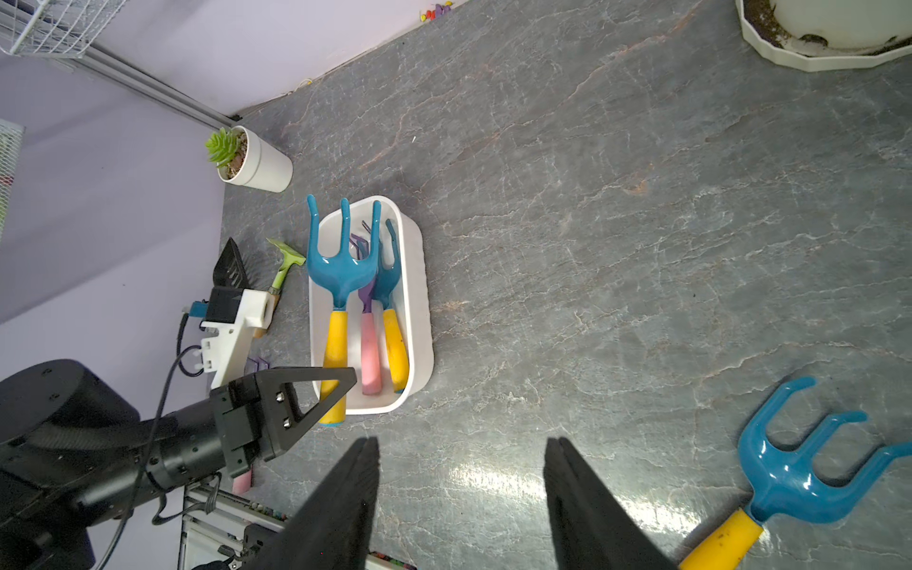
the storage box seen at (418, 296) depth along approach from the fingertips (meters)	0.273
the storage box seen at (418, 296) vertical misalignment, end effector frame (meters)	down 0.103
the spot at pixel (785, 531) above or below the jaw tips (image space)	below
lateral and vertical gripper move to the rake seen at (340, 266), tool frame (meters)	left 0.130 / down 0.057
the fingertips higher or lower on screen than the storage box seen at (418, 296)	lower
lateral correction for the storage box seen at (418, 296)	left
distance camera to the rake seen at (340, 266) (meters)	0.346
